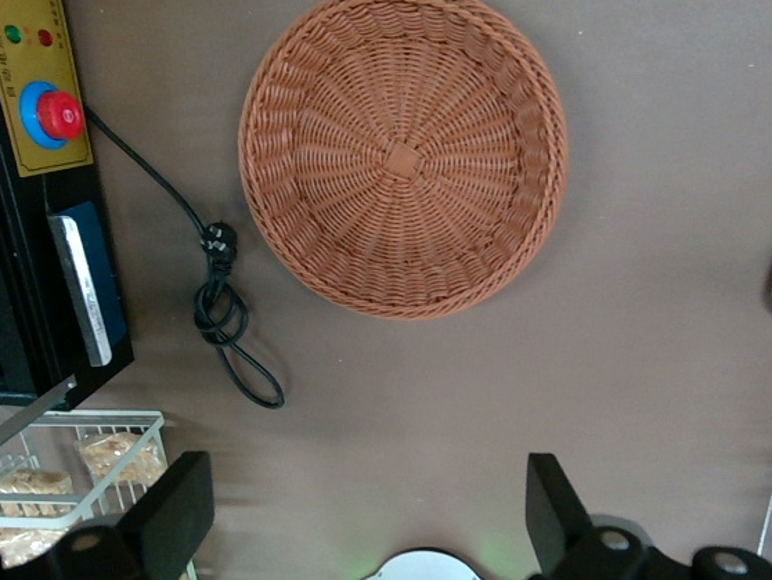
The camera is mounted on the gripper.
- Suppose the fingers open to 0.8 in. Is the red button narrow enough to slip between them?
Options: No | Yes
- No
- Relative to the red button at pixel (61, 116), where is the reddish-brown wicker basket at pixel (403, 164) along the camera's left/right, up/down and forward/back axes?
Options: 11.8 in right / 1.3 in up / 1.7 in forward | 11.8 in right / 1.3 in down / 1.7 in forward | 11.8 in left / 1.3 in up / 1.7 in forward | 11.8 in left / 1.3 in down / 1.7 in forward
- 11.8 in right / 1.3 in down / 1.7 in forward
